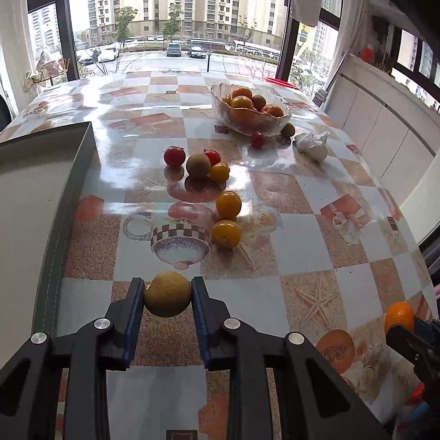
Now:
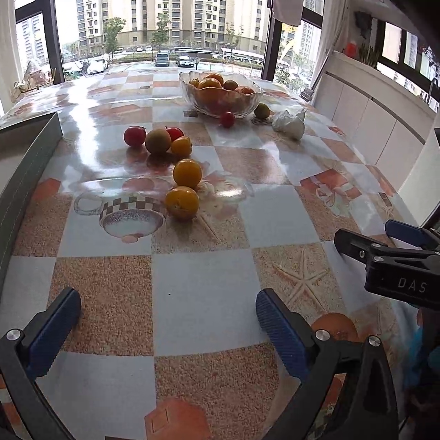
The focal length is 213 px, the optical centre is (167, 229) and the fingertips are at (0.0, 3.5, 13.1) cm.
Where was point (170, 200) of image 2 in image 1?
[218, 233]
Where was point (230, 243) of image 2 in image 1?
[264, 271]
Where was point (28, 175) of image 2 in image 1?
[72, 195]
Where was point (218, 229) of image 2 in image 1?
[254, 258]
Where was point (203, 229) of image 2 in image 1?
[242, 258]
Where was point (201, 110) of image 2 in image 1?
[232, 127]
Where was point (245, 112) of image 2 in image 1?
[274, 131]
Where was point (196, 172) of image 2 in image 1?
[238, 205]
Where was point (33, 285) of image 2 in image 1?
[91, 307]
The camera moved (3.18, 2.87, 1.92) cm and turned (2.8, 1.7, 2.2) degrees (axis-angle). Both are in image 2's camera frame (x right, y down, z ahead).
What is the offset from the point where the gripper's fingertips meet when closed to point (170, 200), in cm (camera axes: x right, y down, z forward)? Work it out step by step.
In image 1: (218, 233)
Lens distortion: small
Without the rotation = (218, 233) rotated by (-2.8, -1.7, -2.2) degrees = (212, 242)
Shift in x = 212 - 170 = 42 px
Pixels from centre = 212 - 167 = 45 px
Depth = (focal length * move right - pixels from centre * move ahead) / shift = (213 * 3.18 - 45 * 1.92) / 42 = (677.34 - 86.4) / 42 = 590.94 / 42 = 14.1 cm
Right of the camera = (x - centre x) * depth / focal length = (170 - 167) * 14.1 / 213 = 0.2 cm
Down from the camera = (y - centre y) * depth / focal length = (200 - 229) * 14.1 / 213 = -1.9 cm
Offset = (right, down, depth) - fingertips = (0.2, -1.9, 14.1) - (0.0, 3.5, 13.1) = (0.2, -5.4, 1.0) cm
Between the fingers? no
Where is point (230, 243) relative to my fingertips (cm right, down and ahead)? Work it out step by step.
In image 1: (264, 271)
Lens distortion: too large to triangulate
Estimated depth ≈ 13.7 cm
Right of the camera ≈ 4.2 cm
Down from the camera ≈ 1.0 cm
Offset = (right, down, depth) - fingertips = (4.2, 1.0, 13.7) - (0.0, 3.5, 13.1) = (4.2, -2.5, 0.6) cm
Between the fingers? no
